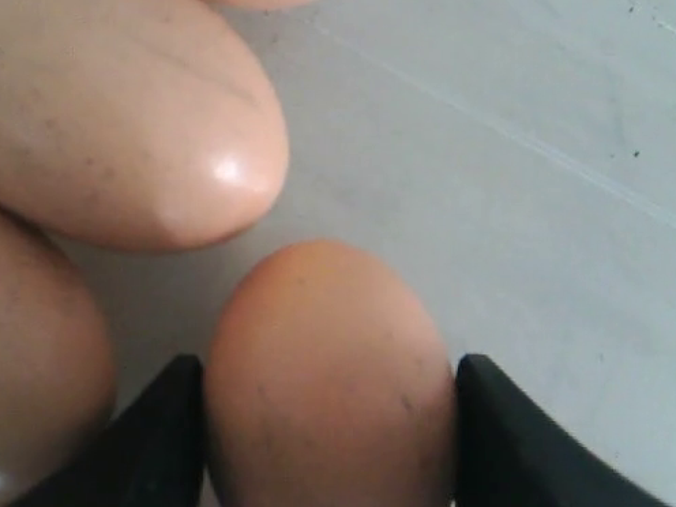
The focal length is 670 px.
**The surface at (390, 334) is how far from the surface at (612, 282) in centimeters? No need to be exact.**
7 cm

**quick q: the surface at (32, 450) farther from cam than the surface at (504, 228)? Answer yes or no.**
No

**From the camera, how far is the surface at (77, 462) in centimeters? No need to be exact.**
8 cm

